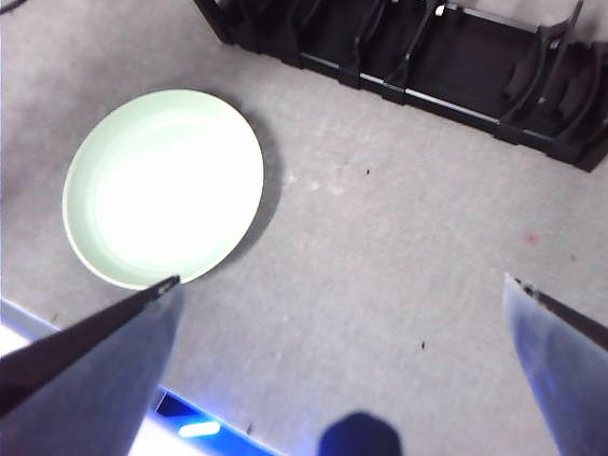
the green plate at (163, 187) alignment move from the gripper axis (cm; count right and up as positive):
[-19.1, -9.7]
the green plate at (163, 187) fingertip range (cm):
40.7
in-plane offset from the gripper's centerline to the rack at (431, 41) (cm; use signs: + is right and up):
[8.0, 4.0]
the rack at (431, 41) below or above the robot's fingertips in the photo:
above
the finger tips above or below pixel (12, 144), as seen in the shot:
below
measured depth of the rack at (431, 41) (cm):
49.4
